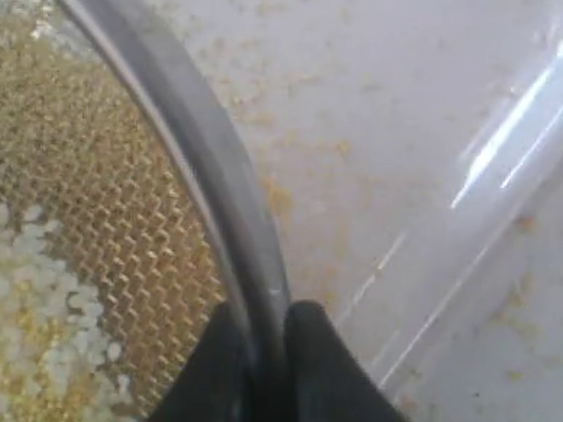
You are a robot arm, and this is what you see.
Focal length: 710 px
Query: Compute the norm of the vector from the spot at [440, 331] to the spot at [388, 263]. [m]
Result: 0.023 meters
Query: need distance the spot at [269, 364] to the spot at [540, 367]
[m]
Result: 0.113 meters
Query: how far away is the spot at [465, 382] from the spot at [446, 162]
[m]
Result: 0.059 meters
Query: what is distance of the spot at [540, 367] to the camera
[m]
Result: 0.188 meters
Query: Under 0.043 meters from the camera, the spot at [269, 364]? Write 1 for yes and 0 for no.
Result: 0
